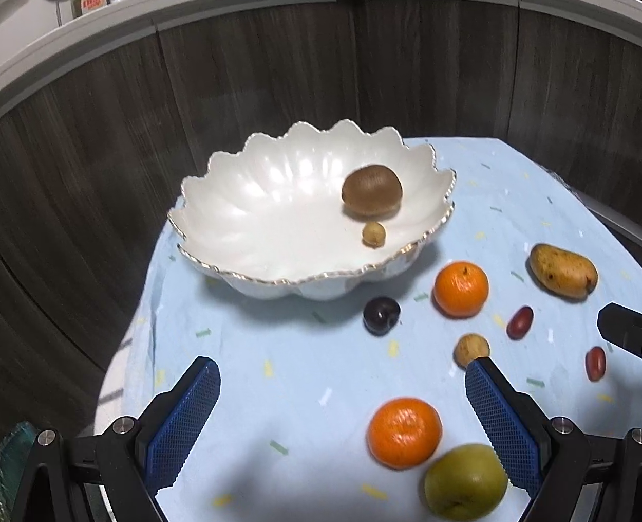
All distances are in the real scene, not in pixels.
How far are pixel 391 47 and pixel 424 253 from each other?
52.8cm

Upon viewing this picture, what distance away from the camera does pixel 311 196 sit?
0.386 metres

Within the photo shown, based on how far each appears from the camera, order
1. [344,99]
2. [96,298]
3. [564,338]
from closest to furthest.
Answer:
[564,338] < [96,298] < [344,99]

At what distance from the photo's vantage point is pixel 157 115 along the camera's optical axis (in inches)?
17.13

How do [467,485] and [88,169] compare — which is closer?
[467,485]

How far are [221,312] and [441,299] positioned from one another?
7.52 inches

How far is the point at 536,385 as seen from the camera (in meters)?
0.182

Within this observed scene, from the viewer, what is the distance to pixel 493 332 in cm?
22.4

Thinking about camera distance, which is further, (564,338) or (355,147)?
(355,147)

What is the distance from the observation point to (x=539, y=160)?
46.3cm

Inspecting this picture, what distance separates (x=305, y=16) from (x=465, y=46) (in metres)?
0.322

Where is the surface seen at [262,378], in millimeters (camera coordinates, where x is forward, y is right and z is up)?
(223, -45, -88)

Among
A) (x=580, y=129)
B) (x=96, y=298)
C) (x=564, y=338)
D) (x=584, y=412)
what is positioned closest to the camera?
(x=584, y=412)

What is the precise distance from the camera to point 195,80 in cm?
44.6

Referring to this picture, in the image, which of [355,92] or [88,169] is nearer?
[88,169]

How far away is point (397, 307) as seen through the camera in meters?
0.239

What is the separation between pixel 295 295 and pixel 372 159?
0.207 m

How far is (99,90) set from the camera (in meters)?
0.342

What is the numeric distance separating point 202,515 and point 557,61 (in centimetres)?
70.1

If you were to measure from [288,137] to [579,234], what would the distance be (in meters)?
0.393

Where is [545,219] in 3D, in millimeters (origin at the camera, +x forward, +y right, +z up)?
(312, 272, 53)

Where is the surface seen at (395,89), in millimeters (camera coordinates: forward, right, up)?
(623, 162, 387)

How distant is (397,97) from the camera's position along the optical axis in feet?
2.073
